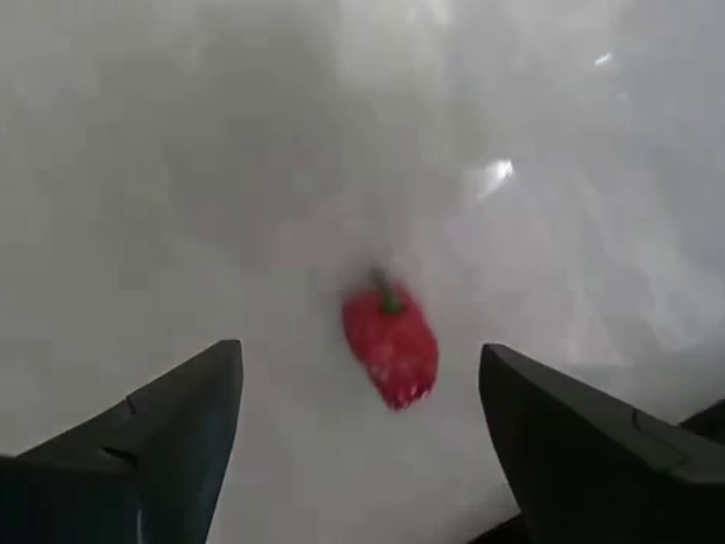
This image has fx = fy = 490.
How much distance separates the camera from the spot at pixel column 245, row 460?
(A) 28 cm
(B) 17 cm
Answer: B
How much distance separates the camera from the spot at pixel column 694, row 165?
(A) 8 cm
(B) 16 cm
Answer: B
How much distance separates the camera from the spot at pixel column 293, row 173?
(A) 45 cm
(B) 25 cm
(C) 13 cm
Answer: C
How much distance separates the camera from the spot at pixel column 70, row 234?
(A) 19 cm
(B) 13 cm
Answer: B
